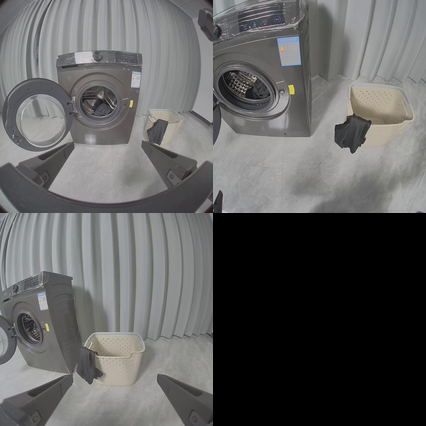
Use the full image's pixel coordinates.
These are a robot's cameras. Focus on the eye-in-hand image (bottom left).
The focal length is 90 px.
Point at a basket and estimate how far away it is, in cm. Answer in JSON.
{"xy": [118, 357], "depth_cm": 51.9}
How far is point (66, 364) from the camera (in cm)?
68.1
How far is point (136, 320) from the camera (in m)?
1.13
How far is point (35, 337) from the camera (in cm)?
80.0
